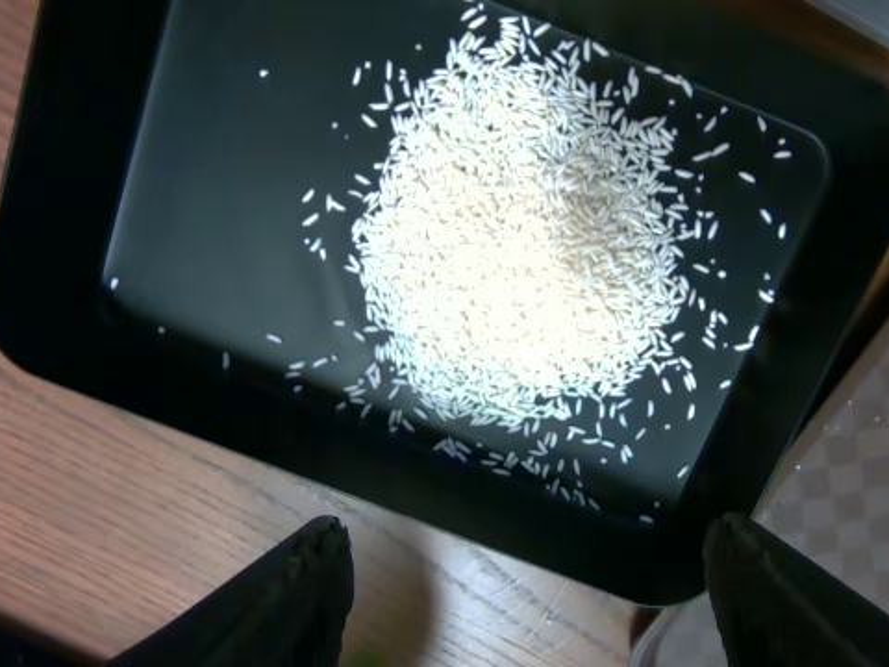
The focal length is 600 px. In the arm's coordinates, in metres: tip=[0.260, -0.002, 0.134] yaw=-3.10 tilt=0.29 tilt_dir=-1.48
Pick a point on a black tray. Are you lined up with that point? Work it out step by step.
Black tray: pixel (71, 330)
Spot straight below the gripper: (526, 363)
Error right in the picture ≈ -0.173 m
Error up in the picture ≈ 0.012 m
Picture right, in the arm's axes = (cos(yaw), sin(yaw)) = (cos(-3.10), sin(-3.10)) = (-0.999, -0.042)
Picture up, in the arm's axes = (-sin(yaw), cos(yaw)) = (0.042, -0.999)
Move = error right * picture right + error up * picture up = -0.173 * (-0.999, -0.042) + 0.012 * (0.042, -0.999) = (0.173, -0.005) m
Goal = tip + move = (0.260, -0.002) + (0.173, -0.005) = (0.433, -0.007) m
Length of the move = sqrt(0.173^2 + (-0.005)^2) = 0.173 m
Lined up (within 0.02 m)? 0.173 >= 0.02, so no
